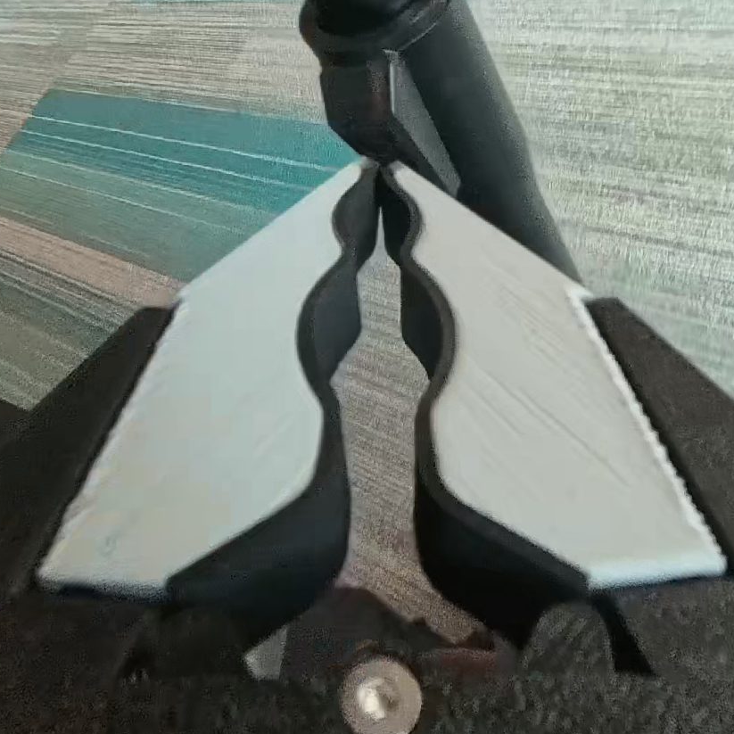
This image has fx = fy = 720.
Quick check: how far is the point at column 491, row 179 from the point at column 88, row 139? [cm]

Approx. 131.1 cm.

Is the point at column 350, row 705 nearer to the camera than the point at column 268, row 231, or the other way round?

The point at column 350, row 705.

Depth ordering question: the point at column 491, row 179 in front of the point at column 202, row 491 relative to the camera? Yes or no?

No.

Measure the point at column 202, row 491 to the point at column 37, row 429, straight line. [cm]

Approx. 2.1 cm.

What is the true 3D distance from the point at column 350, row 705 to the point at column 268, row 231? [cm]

Approx. 7.0 cm.

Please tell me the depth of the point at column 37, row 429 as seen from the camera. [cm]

Approx. 8.1 cm.

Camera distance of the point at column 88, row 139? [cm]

Approx. 129.6 cm.

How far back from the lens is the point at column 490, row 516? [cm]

Approx. 7.2 cm.

